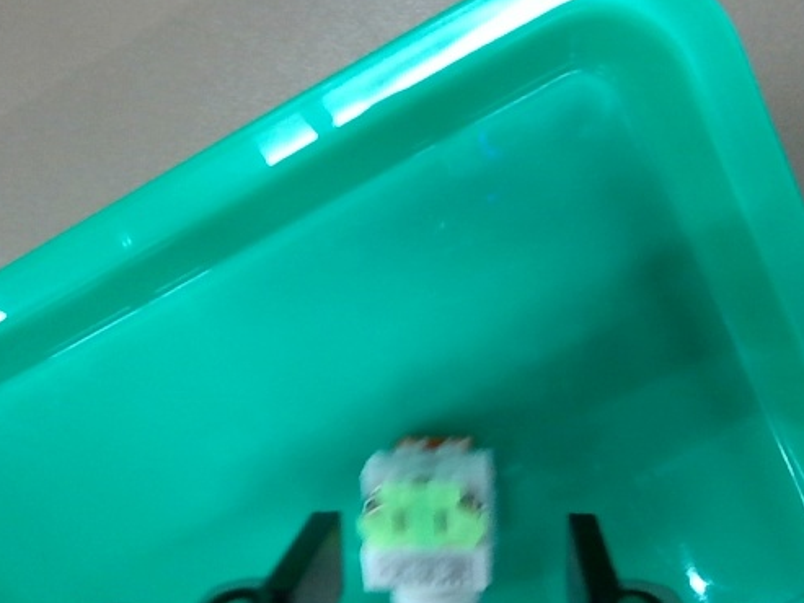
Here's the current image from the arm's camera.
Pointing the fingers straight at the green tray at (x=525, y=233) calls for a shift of 20 millimetres to the right and 81 millimetres up.
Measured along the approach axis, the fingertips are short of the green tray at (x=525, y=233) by 30 millimetres.
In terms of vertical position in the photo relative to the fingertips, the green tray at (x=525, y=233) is further up.
